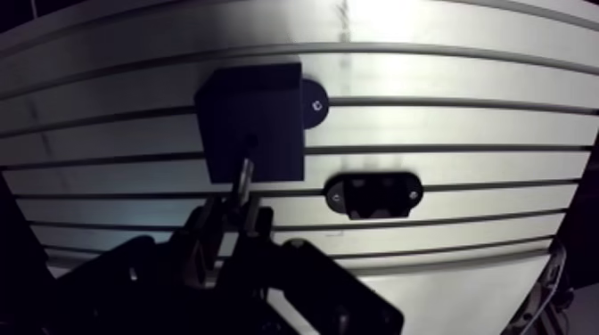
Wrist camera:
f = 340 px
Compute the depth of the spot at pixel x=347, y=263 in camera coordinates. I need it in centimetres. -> About 42.0 centimetres
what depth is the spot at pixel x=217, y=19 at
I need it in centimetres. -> About 25.9 centimetres
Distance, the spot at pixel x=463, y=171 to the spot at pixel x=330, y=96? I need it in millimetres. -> About 169 millimetres
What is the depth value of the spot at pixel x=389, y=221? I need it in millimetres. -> About 379 millimetres
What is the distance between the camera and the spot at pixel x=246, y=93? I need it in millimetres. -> About 226 millimetres
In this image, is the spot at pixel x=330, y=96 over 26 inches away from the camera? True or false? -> False
